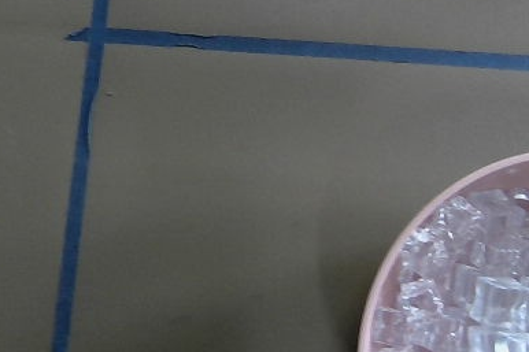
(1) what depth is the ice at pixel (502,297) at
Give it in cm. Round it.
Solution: 33 cm
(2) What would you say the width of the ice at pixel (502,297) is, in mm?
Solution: 26 mm
